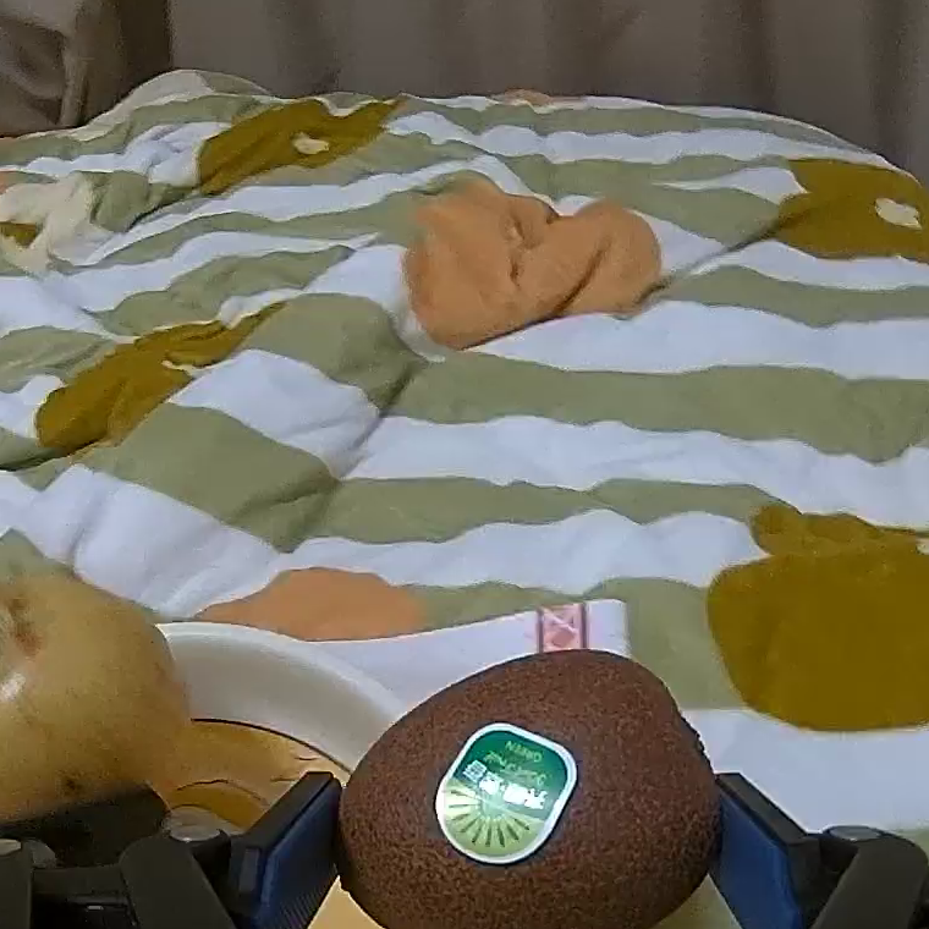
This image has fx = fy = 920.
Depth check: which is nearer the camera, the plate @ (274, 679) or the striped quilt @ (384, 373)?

the plate

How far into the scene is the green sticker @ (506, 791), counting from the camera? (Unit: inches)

4.7 inches

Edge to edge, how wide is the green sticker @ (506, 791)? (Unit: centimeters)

1.7 centimeters

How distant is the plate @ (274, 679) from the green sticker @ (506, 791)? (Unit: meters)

0.164 meters

